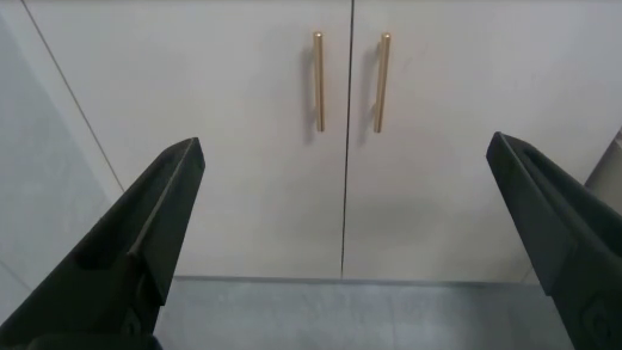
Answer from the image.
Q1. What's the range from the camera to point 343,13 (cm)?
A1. About 43.4 centimeters

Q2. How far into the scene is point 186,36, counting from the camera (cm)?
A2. About 46.5 centimeters

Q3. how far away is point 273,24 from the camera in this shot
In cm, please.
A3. About 44.8 centimeters

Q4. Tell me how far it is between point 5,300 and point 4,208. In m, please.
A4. About 0.116 meters

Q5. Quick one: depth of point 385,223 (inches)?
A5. About 28.2 inches

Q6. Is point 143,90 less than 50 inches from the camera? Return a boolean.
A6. True

